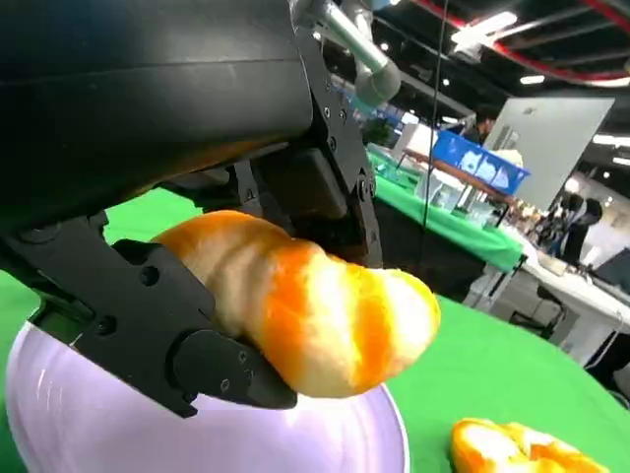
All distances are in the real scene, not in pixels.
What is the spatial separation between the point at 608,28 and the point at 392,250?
5091 millimetres

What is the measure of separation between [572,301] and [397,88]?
934 mm

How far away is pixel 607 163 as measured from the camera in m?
4.811

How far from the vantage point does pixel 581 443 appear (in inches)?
13.47

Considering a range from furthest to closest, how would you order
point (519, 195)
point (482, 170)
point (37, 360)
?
1. point (519, 195)
2. point (482, 170)
3. point (37, 360)

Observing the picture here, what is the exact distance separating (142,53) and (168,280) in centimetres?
4.9

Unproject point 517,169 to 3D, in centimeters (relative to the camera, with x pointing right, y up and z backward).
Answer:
(46.7, 16.2, -91.4)

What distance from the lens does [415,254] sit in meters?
0.895

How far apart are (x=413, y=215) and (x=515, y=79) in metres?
5.540

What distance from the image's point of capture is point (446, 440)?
0.261m

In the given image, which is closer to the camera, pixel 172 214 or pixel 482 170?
pixel 172 214

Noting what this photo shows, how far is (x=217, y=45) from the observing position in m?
0.067

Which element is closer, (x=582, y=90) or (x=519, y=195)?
(x=519, y=195)

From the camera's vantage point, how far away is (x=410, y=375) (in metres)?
0.318

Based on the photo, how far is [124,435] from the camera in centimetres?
16.0

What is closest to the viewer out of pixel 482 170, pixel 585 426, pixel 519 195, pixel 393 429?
pixel 393 429

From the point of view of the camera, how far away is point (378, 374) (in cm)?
11.6

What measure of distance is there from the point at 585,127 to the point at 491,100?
193.11 inches

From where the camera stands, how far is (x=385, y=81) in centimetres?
142.6

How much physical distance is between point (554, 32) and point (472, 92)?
1135 millimetres

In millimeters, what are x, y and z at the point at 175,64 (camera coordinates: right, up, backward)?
(-23, 28, -61)

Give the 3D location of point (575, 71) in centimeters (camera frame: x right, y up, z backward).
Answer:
(339.3, 222.4, -509.9)

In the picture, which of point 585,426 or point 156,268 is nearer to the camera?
point 156,268
